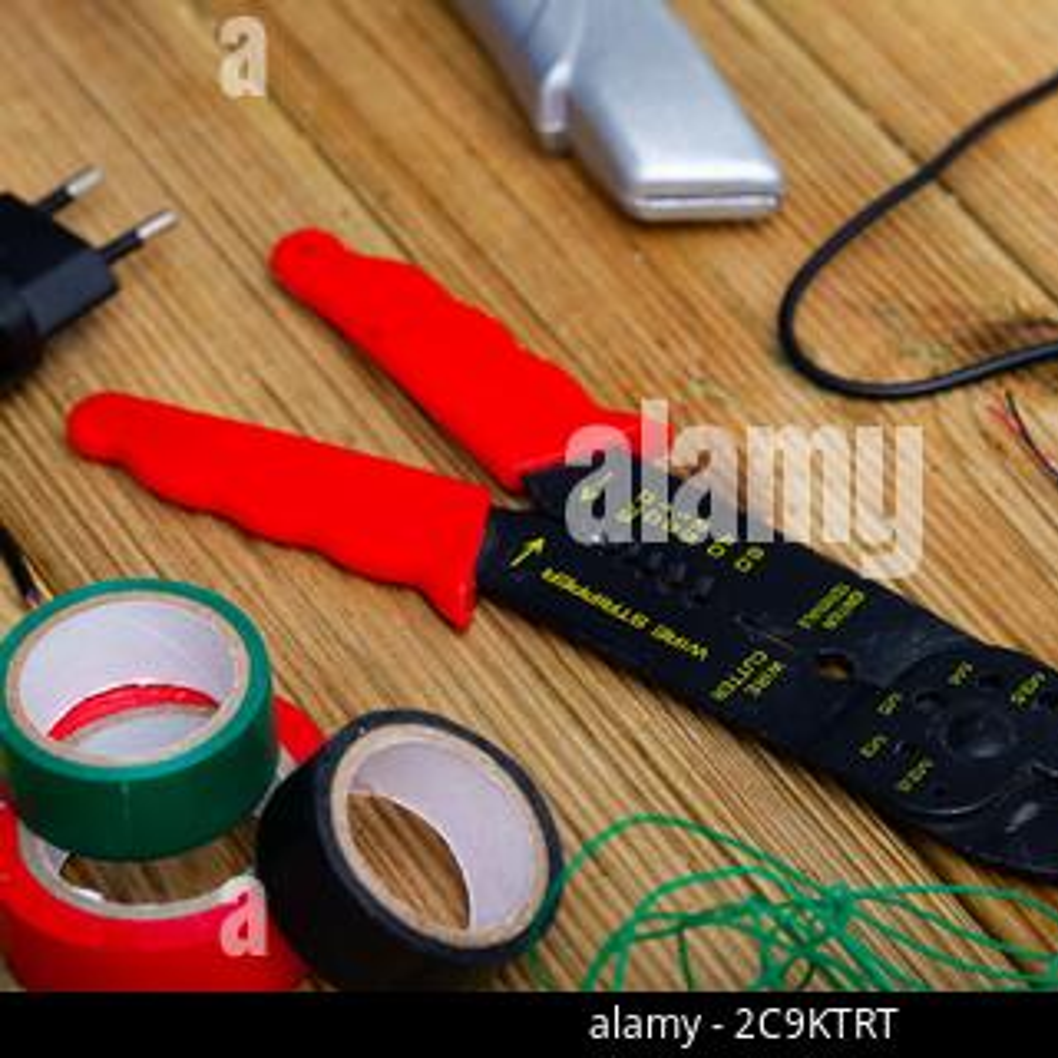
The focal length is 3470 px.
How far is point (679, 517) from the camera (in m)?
0.651
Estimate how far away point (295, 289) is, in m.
0.691
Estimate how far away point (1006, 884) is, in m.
0.616
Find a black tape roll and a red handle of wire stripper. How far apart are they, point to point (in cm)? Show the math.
Black tape roll: pixel (355, 891), depth ≈ 56.4 cm
Red handle of wire stripper: pixel (299, 494), depth ≈ 65.0 cm
Offset in the image plane ≈ 6.8 cm
Depth offset = 65.0 − 56.4 = 8.6 cm
Distance = √(offset in the image plane² + depth offset²) = √(6.8² + 8.6²) = 11.0 cm
